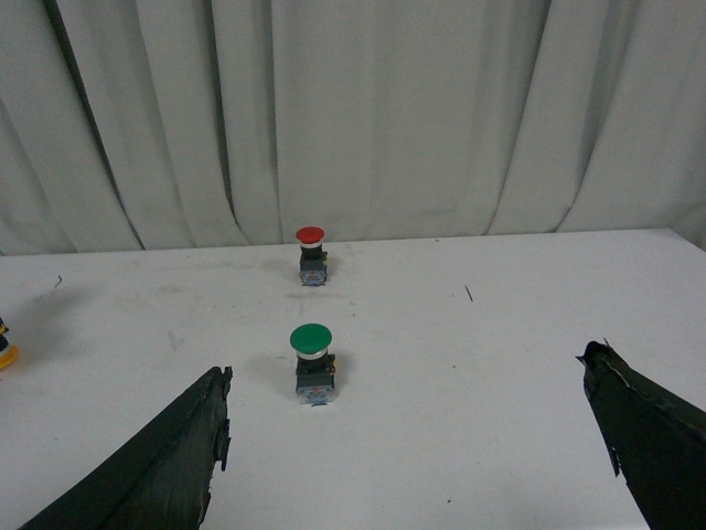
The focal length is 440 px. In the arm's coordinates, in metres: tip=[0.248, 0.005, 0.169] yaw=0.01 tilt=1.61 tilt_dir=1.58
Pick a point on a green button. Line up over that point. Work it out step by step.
Green button: at (310, 339)
Going straight down, the gripper lands: below the image
Offset right in the image: about -0.053 m
Offset up in the image: about 0.242 m
Image right, in the arm's axes = (cos(yaw), sin(yaw)) = (cos(0.01), sin(0.01)) = (1.000, 0.010)
Image up, in the arm's axes = (-sin(yaw), cos(yaw)) = (-0.010, 1.000)
Move = offset right * image right + offset up * image up = -0.053 * (1.000, 0.010) + 0.242 * (-0.010, 1.000) = (-0.055, 0.241) m
Target = tip + move = (0.248, 0.005) + (-0.055, 0.241) = (0.193, 0.246) m
Distance to move = sqrt((-0.055)^2 + 0.241^2) = 0.247 m
Lined up already (within 0.02 m)? 0.247 >= 0.02, so no
